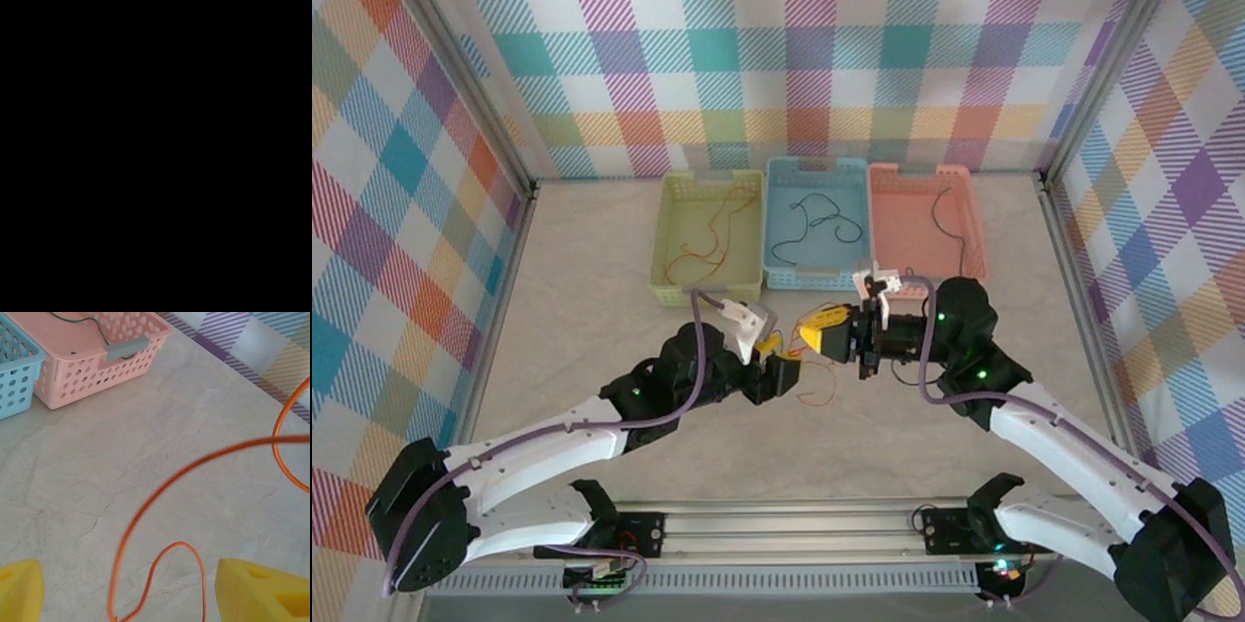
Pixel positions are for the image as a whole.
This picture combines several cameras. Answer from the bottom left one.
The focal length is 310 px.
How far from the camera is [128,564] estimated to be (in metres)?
0.293

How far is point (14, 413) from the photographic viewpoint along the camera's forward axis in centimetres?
34.6

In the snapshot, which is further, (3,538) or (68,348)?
(68,348)

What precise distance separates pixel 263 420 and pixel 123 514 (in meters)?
0.325

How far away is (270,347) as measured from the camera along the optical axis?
630mm

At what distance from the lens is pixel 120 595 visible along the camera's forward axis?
27.4 cm

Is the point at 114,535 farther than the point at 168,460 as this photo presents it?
No

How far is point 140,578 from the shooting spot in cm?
28.9

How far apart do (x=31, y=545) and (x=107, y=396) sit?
238 millimetres

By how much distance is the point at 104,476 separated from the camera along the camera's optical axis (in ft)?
1.131

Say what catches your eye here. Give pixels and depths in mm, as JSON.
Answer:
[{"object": "table", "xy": [77, 473], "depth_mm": 334}]

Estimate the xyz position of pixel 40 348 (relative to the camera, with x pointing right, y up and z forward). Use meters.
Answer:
(-0.119, 0.123, 0.309)

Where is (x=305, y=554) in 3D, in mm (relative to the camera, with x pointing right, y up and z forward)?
(175, -102, 382)

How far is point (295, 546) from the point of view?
1.263 ft

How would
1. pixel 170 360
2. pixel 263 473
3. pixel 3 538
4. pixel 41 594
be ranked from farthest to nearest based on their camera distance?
pixel 170 360 > pixel 263 473 > pixel 3 538 > pixel 41 594

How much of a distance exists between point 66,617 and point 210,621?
13.1 cm

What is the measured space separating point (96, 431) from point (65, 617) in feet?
0.701

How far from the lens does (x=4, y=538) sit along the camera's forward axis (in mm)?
264
